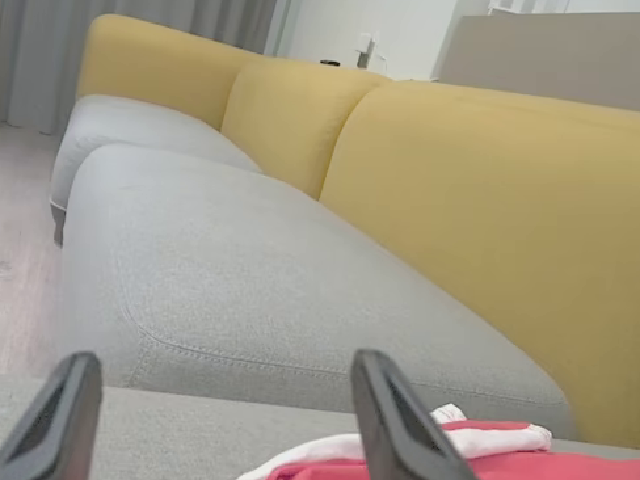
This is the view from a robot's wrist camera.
pixel [620, 392] observed depth: 78.7 centimeters
distance from camera to pixel [551, 411]: 76.8 centimeters
nearer the camera, pixel [537, 57] or pixel [546, 248]: pixel [546, 248]
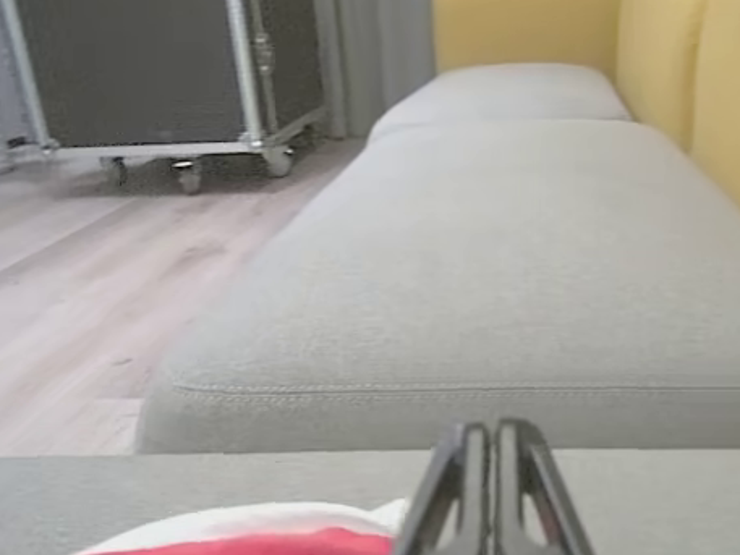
pixel [174, 39] observed depth: 256.8 centimeters
distance from camera to pixel [162, 182]: 292.2 centimeters
nearer the camera, pixel [567, 67] or pixel [355, 89]: pixel [567, 67]
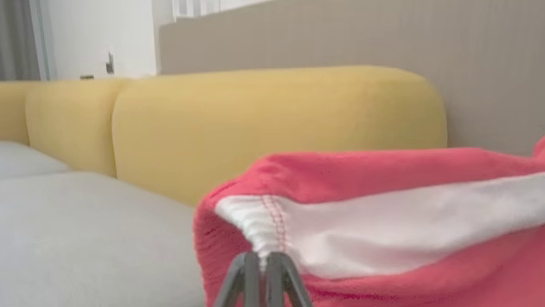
pixel [109, 38] observed depth: 220.3 centimeters
distance from camera to pixel [159, 268]: 64.7 centimeters
nearer the camera, pixel [172, 209] or pixel [234, 33]: pixel [172, 209]
